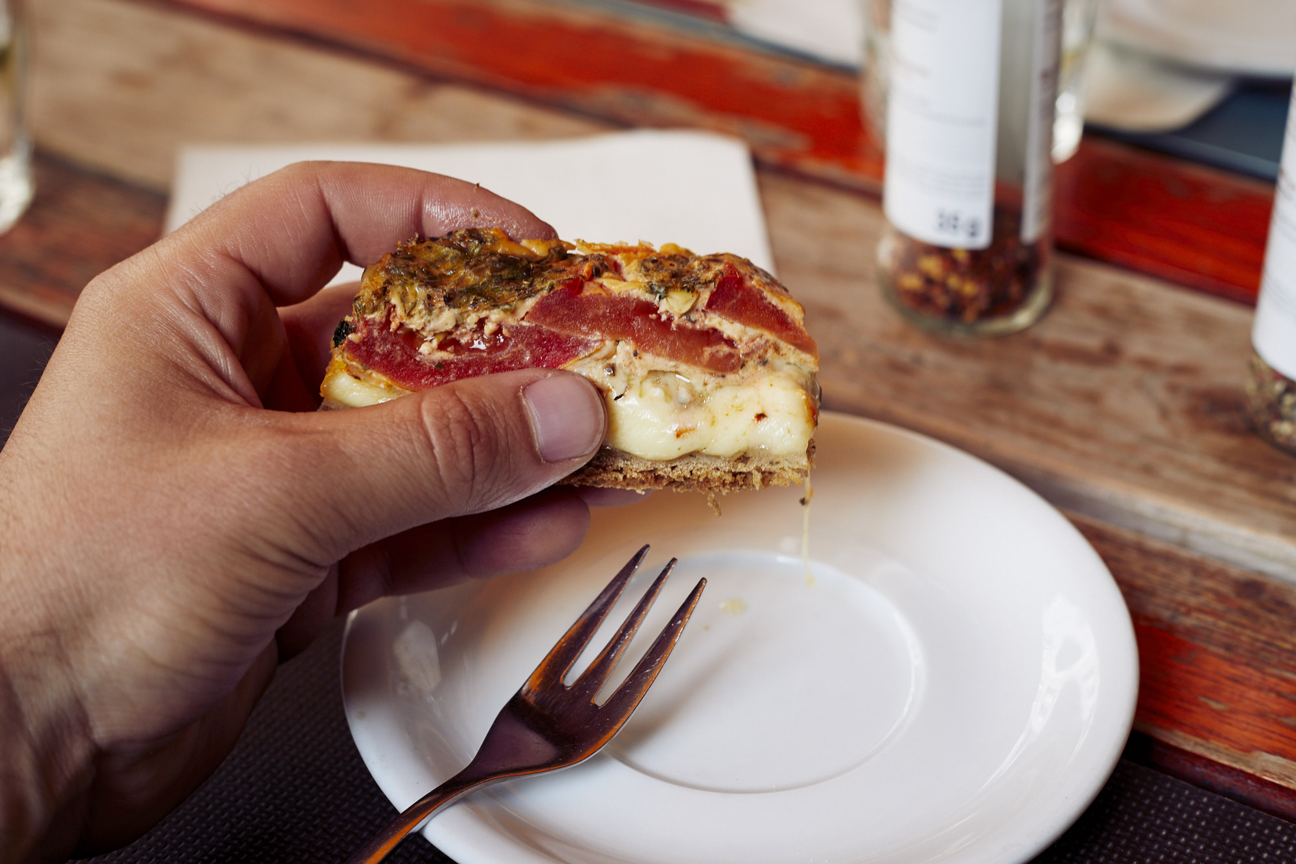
Q1. How long would the paper napkin be if I held it up to a ruler?
A1. 16.0 cm

Q2. Which one's nearer, the paper napkin or the tomato slice at pixel (462, 356)?
A2. the tomato slice

